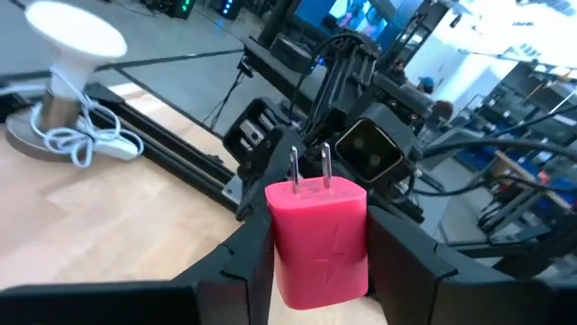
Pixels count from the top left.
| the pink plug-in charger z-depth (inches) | 4 |
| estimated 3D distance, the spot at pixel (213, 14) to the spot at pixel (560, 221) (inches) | 225 |
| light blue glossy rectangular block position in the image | No light blue glossy rectangular block in this image. |
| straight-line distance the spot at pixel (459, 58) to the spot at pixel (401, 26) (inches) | 167 |
